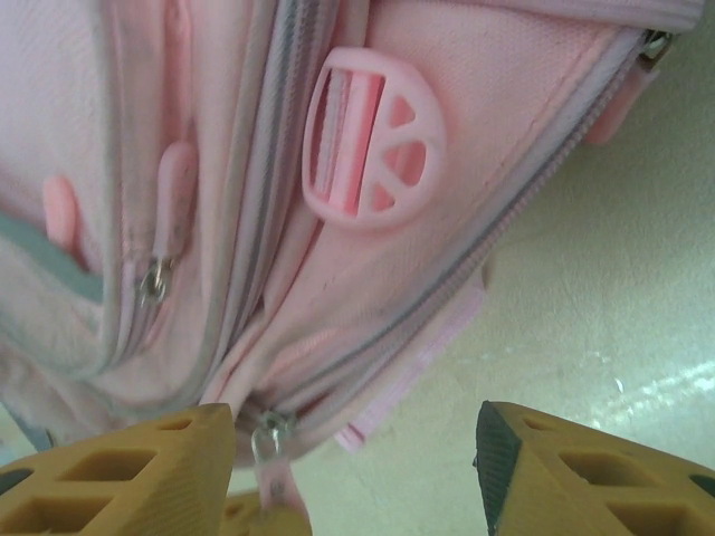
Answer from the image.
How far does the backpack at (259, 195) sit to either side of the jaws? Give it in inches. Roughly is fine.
1 inch left
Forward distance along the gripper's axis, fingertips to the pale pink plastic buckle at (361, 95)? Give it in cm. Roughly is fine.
approximately 3 centimeters
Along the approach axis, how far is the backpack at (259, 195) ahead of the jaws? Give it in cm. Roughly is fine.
approximately 3 centimeters
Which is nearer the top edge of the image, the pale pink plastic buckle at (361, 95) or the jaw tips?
the pale pink plastic buckle at (361, 95)
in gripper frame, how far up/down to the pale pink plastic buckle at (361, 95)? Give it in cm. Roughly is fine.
up by 7 centimeters
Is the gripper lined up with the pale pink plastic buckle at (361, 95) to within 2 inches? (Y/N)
N
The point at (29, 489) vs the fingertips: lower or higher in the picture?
lower
